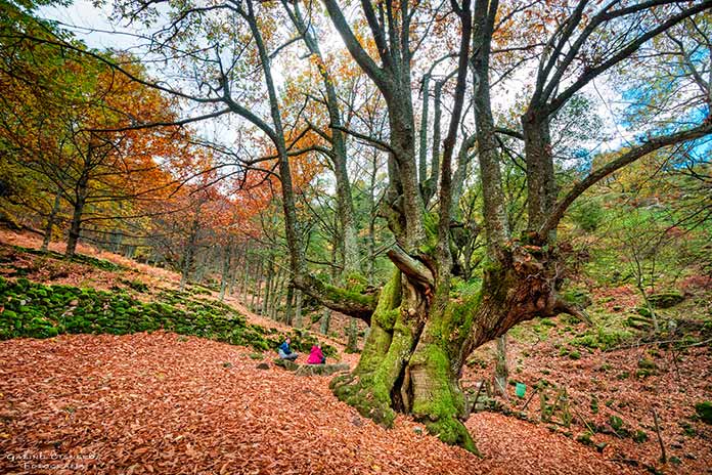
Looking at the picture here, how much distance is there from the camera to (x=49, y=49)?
349 cm

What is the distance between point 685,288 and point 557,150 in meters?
6.47

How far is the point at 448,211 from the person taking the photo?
4.12m

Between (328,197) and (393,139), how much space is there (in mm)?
8786

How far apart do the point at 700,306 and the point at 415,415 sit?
485 centimetres

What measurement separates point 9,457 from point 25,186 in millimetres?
10161

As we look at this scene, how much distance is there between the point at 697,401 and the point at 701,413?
0.75m

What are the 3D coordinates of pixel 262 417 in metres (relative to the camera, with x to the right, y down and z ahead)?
(-1.12, 2.14, 3.42)

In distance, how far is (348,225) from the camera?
21.4 ft

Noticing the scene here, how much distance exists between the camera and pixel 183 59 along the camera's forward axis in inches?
212

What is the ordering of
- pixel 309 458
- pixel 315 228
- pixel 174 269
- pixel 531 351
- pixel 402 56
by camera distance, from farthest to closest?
pixel 174 269 → pixel 315 228 → pixel 531 351 → pixel 402 56 → pixel 309 458

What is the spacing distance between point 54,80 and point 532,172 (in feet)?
21.7

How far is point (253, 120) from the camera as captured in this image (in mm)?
5270

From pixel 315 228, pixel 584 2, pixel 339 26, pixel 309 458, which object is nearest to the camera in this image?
pixel 309 458

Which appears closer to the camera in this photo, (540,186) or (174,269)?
(540,186)

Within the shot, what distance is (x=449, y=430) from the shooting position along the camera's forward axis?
391cm

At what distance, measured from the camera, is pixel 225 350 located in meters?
7.59

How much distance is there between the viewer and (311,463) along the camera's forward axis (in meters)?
2.62

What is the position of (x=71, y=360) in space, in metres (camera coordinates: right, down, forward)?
(-4.55, 1.97, 4.59)

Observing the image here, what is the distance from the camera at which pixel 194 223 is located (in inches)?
661

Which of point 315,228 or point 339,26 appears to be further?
point 315,228

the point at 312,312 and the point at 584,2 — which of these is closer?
the point at 584,2

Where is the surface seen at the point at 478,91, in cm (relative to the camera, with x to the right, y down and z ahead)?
(186, -222, 437)
